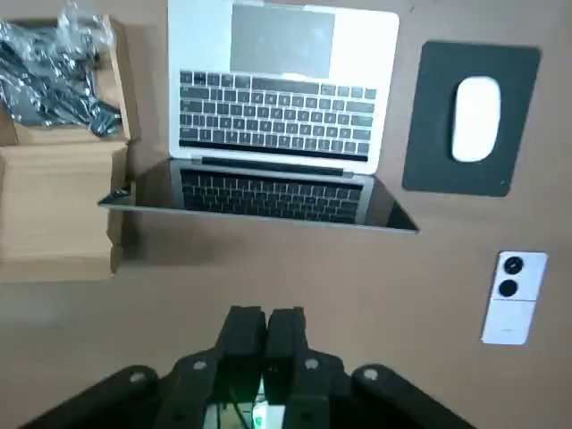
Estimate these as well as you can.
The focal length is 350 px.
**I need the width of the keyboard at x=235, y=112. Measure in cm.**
Best guess: 10.0 centimeters.

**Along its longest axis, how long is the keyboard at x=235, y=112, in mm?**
Looks like 273 millimeters.

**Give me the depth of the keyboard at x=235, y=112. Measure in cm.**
Maybe 48.7 centimeters.

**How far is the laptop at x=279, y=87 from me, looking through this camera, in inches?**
18.8 inches.

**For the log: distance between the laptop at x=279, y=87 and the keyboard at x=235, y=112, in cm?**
7.0 centimeters or so.

